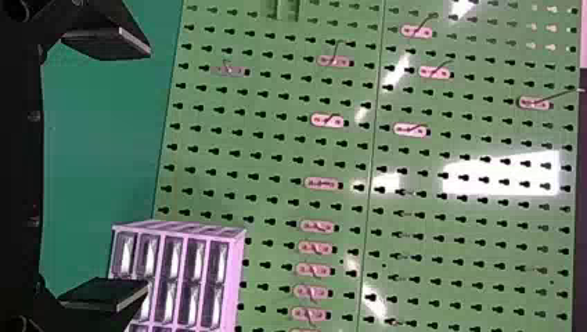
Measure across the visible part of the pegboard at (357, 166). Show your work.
Real size ~ 98.9 cm
Edges: (161, 166), (573, 166)
Size in the image = 573 - 161 = 412 px
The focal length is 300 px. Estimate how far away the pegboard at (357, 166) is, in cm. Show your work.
Depth = focal length * real size / size in the image = 300 * 98.9 / 412 = 72.0 cm
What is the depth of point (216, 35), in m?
0.729
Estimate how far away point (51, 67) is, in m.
0.374
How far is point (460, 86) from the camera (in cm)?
72.6
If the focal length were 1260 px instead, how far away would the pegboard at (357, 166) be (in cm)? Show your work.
Depth = focal length * real size / size in the image = 1260 * 98.9 / 412 = 302.5 cm
